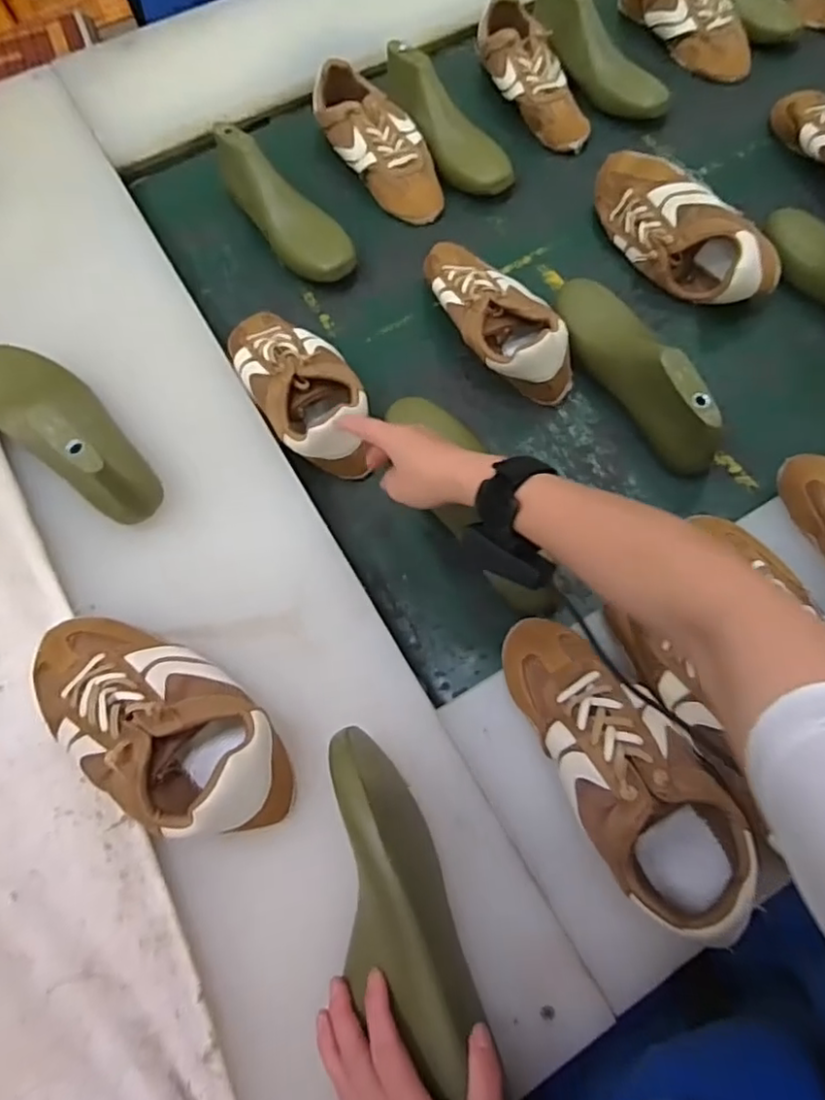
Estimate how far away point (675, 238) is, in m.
0.696
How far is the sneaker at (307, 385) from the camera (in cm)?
66.5
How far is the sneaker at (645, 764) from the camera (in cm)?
46.9
